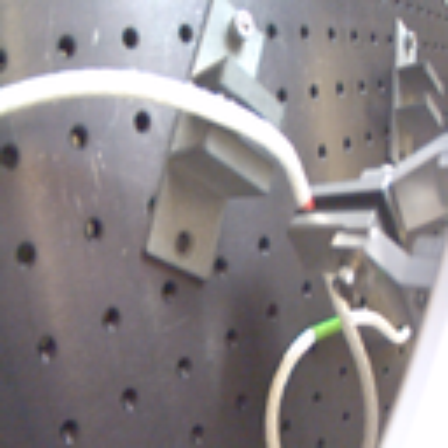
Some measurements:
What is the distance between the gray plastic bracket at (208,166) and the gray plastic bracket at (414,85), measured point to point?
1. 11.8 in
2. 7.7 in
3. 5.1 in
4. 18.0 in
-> 2
